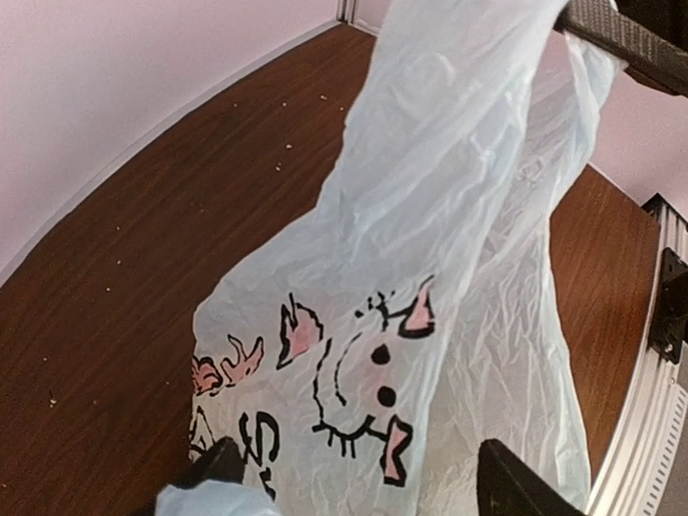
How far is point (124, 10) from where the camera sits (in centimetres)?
32.2

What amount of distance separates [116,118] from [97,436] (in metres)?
0.382

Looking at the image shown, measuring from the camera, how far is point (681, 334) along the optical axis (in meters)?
0.385

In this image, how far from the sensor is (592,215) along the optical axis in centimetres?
47.9

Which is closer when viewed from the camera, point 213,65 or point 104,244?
point 104,244

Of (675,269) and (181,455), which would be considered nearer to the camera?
(181,455)

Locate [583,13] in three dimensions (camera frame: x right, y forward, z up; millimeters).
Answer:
(56, 64, 58)

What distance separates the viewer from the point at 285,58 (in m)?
0.564

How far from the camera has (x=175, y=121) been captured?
478mm

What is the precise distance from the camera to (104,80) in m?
0.362

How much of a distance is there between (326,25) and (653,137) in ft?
2.043

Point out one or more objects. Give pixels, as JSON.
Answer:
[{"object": "white plastic bag", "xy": [369, 356]}]

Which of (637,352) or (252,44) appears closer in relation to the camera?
(637,352)

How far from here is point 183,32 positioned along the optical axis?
0.416m

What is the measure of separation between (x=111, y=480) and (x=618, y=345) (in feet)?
1.956

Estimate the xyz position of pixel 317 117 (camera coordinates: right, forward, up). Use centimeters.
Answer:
(-3.7, 50.0, 19.5)

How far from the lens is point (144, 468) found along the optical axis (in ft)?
0.925

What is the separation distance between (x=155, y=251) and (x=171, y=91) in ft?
0.811
